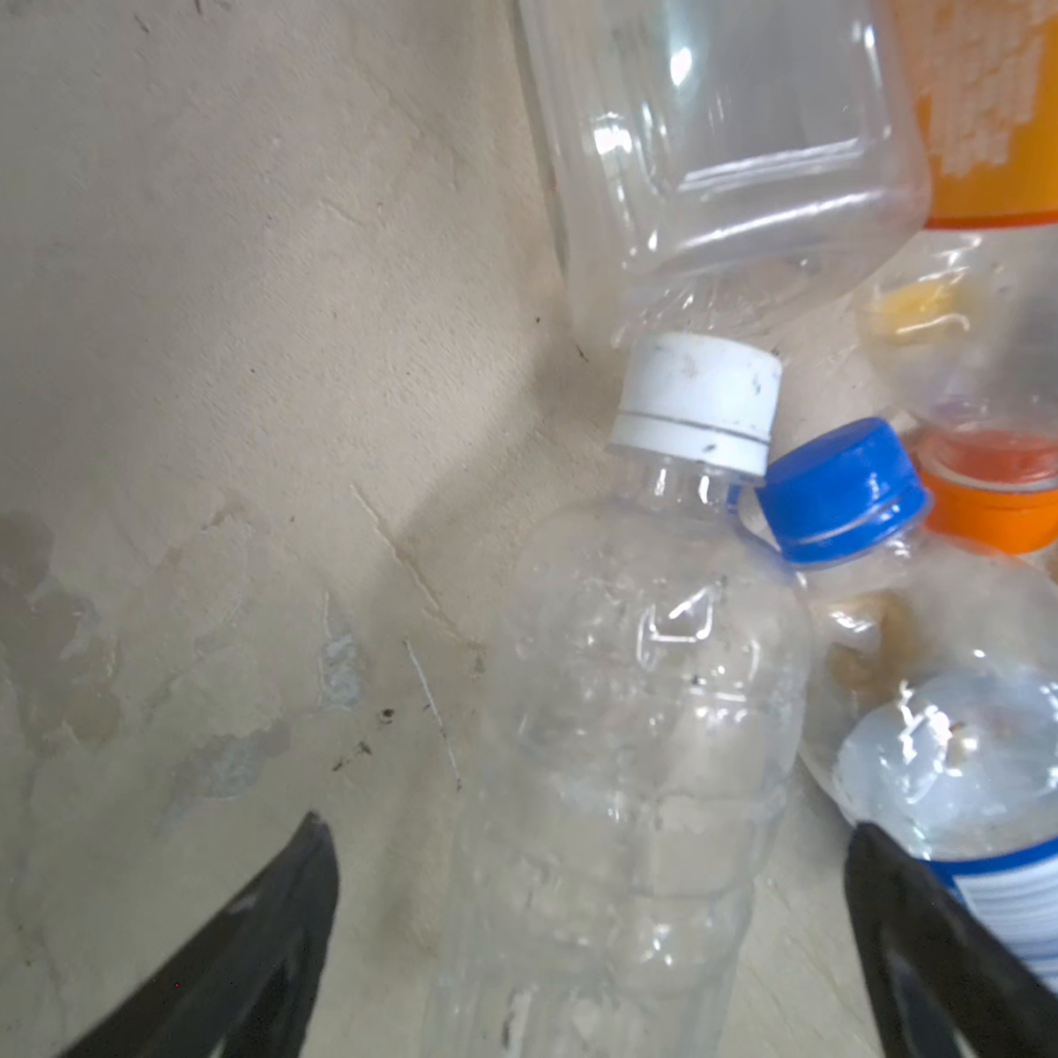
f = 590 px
### To put the white cap at (696, 409) on the opposite side of the blue-capped bottle at (967, 743) in the camera's view, should it be moved left or right?
right

### Looking through the camera, which side of the white cap at (696, 409) does the blue-capped bottle at (967, 743) not sit on, right or left?
left

